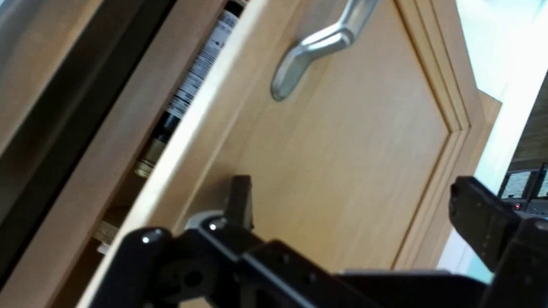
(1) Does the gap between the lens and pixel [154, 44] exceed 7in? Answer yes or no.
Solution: Yes
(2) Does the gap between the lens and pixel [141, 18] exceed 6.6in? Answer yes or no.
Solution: Yes
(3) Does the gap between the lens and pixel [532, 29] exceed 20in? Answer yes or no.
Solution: Yes
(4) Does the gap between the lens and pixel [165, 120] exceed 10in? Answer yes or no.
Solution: Yes
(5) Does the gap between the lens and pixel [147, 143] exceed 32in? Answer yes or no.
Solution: No
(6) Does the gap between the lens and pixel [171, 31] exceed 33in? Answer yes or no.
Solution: No
